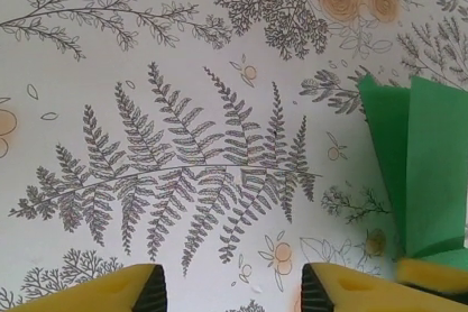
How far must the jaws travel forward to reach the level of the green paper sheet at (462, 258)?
Close to 14.9 cm.
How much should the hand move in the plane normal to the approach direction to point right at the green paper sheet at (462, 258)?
Move 15.4 cm right and 13.4 cm down.
